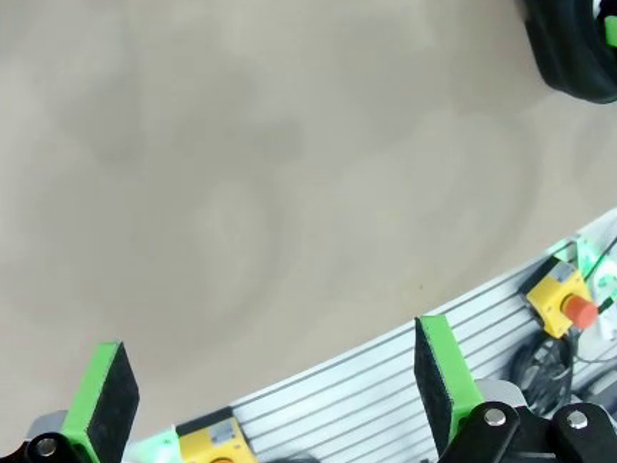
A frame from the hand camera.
Q1. Which object lies further away from the lens, the spot at (504, 195) or the spot at (137, 309)?
A1. The spot at (504, 195).

Q2. Which object lies further away from the lens, the spot at (249, 296) or the spot at (94, 183)?
A2. The spot at (249, 296).

Q3. Which object lies further away from the lens, the spot at (494, 0) or the spot at (172, 16)?
A3. The spot at (494, 0).

Q4. Length of the straight line joining the spot at (249, 296) and the spot at (504, 195)?
A4. 240 millimeters.

Q5. please estimate depth for the spot at (72, 46)
A5. 294 millimeters.

